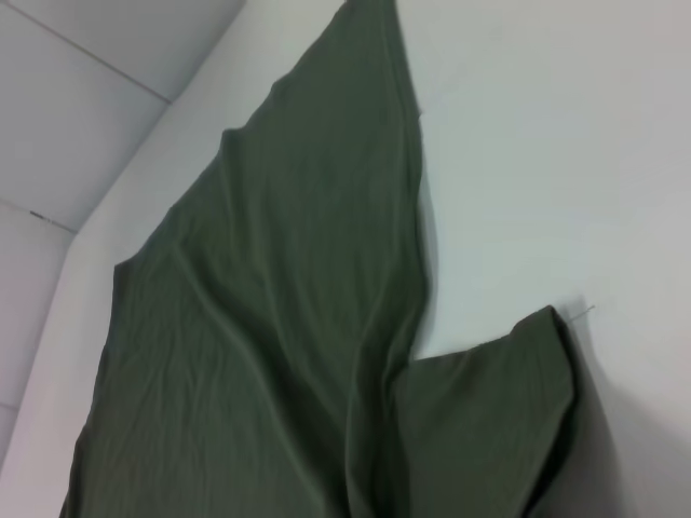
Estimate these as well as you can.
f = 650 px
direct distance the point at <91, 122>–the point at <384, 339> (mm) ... 921
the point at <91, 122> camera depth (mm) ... 1092
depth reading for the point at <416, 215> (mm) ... 381
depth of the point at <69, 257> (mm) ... 1211
